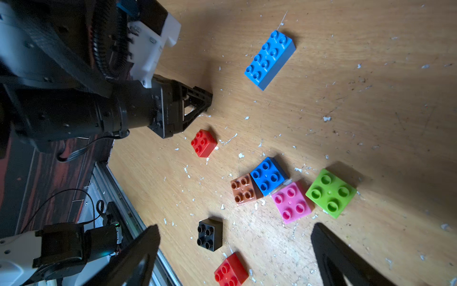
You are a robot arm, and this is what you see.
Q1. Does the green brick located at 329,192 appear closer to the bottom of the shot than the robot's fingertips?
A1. No.

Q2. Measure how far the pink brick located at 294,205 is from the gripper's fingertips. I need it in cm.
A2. 9.9 centimeters.

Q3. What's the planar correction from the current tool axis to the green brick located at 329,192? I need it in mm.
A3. 92 millimeters to the right, 20 millimeters down.

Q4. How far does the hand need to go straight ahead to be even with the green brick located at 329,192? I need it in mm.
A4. 54 millimeters.

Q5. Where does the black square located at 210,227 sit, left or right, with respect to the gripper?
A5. Left.

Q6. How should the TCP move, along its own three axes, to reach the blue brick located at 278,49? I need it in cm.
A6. 5.7 centimeters to the right, 9.5 centimeters up, 16.5 centimeters forward.

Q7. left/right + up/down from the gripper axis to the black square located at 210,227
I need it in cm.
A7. 3.1 centimeters to the left, 11.6 centimeters down.

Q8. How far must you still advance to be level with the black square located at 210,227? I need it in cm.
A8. 9.1 centimeters.

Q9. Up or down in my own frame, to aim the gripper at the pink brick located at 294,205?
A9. Down.

